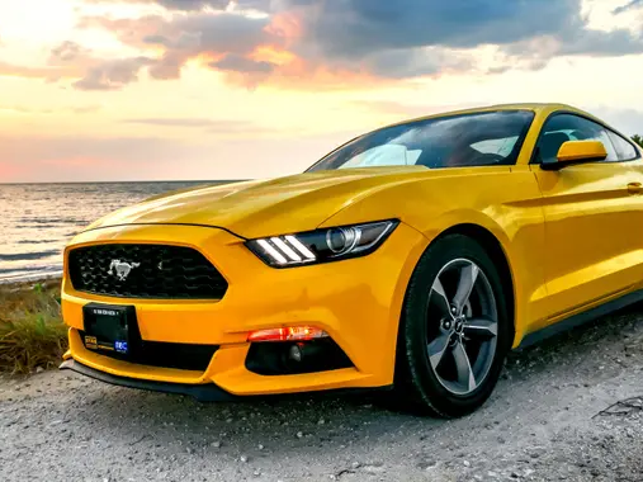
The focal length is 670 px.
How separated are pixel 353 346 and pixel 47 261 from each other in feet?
68.7

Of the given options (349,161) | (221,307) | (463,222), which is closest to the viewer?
(221,307)

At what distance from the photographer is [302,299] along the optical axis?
95.7 inches

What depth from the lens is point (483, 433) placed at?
2.77 meters

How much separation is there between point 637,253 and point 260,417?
2.66m

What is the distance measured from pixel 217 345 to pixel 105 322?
57 cm

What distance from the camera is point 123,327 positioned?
2676mm

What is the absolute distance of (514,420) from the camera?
2.90m

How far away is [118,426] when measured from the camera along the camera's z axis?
122 inches

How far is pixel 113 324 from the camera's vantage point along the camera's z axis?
8.92 ft

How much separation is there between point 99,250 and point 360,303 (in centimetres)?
119

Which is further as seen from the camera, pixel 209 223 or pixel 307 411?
pixel 307 411

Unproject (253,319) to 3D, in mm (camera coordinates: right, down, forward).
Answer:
(-250, 284, 2432)

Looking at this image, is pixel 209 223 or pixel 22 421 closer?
pixel 209 223

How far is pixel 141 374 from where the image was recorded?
2663mm

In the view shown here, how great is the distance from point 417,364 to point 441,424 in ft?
1.24

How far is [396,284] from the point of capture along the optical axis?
2583mm

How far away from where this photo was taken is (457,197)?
2.95 m

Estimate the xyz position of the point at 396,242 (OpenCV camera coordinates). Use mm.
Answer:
(291, 7, 2608)

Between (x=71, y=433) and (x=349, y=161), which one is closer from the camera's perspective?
(x=71, y=433)

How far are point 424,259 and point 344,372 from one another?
565 millimetres

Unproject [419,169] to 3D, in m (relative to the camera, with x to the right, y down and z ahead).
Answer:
(0.47, -0.34, 3.22)

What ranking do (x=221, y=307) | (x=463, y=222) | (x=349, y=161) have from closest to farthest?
(x=221, y=307), (x=463, y=222), (x=349, y=161)
